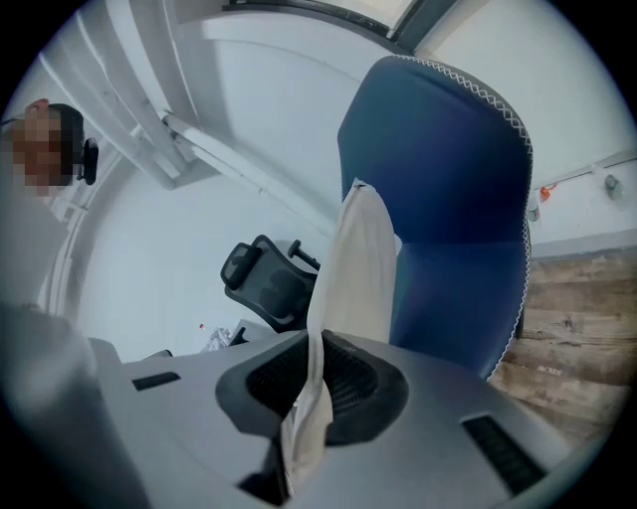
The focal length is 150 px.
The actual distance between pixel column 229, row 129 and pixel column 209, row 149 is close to 23.7 cm.
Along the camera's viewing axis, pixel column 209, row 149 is 61.2 cm out.
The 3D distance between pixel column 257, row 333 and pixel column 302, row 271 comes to 56.6 cm.
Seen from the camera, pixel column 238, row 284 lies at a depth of 94.7 cm.
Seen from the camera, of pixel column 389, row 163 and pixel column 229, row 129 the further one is pixel column 229, row 129.
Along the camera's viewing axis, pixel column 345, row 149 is 33.5 cm out.
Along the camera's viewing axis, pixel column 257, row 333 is 96.1 cm out.
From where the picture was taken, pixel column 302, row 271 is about 97.0 cm away.
